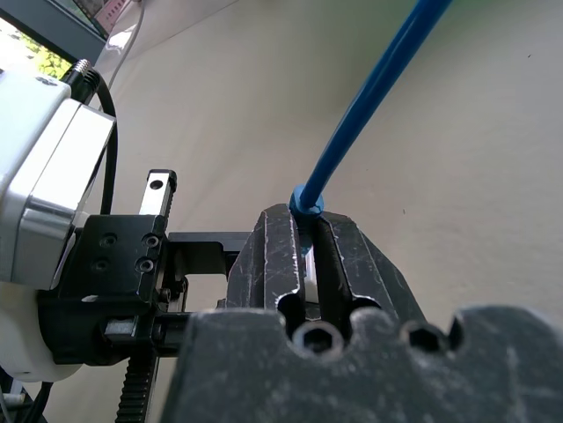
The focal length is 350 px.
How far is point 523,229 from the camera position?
0.380ft

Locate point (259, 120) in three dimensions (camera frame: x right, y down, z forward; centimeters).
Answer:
(-1.3, -6.2, 23.5)

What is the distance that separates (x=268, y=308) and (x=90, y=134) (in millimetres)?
63

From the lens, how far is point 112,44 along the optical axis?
1.948 ft

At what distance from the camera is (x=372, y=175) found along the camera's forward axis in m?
0.164

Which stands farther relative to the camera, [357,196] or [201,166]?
[201,166]

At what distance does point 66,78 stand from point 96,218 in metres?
0.045

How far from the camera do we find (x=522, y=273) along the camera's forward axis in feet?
0.366

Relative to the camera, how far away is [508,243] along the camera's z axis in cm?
11.7

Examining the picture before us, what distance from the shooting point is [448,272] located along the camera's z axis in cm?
12.8

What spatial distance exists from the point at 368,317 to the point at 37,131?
0.078 m

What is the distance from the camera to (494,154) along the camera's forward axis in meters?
0.130

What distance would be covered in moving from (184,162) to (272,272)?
0.234 metres

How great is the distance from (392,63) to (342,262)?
38 mm

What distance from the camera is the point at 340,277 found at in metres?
0.066

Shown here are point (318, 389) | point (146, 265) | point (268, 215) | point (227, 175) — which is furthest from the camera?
point (227, 175)

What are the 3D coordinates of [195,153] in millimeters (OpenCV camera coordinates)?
(-66, -46, 274)

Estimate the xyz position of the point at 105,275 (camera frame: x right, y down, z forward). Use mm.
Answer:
(-53, 19, 105)

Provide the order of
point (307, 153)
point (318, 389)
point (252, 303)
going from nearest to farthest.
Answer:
point (318, 389)
point (252, 303)
point (307, 153)

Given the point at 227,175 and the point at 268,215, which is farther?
the point at 227,175

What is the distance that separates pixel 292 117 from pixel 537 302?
155mm

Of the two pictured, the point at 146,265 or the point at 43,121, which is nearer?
the point at 43,121

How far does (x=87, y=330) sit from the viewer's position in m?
0.104
